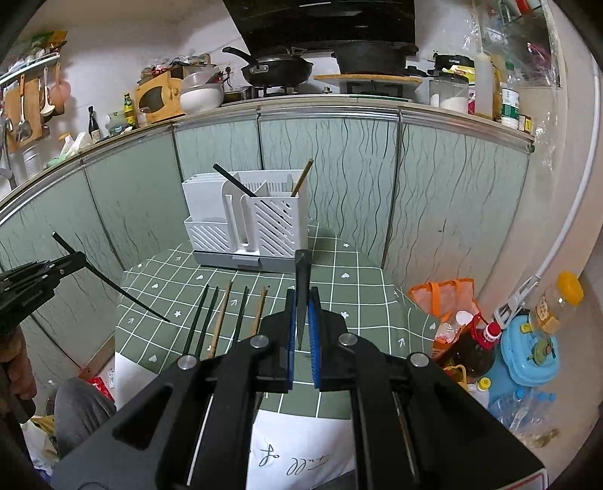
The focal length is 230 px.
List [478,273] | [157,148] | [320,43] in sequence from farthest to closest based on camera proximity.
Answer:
1. [320,43]
2. [157,148]
3. [478,273]

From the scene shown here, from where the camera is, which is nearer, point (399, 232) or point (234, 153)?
point (399, 232)

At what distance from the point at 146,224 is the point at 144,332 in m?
0.659

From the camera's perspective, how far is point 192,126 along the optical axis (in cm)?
78.5

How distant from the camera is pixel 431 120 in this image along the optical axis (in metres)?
0.484

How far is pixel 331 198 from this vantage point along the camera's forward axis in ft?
2.450

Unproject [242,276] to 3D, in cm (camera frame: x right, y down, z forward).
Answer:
(-11.3, 7.0, 45.0)

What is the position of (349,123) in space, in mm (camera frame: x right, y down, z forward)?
(145, -335, 594)

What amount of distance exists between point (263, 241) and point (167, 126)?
807mm

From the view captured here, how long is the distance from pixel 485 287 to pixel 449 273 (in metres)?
0.187

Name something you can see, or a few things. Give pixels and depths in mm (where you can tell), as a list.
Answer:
- orange bag [441, 297]: 597 mm
- blue container [527, 354]
- white utensil holder [203, 196]: 410 mm

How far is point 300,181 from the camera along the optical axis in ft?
1.081

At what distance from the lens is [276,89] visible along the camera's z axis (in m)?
0.944

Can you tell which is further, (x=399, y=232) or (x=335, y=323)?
(x=399, y=232)

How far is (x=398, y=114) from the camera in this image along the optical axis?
52.4cm

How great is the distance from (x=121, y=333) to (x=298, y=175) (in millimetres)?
454

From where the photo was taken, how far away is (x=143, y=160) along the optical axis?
2.426 feet

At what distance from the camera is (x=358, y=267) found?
0.459 m
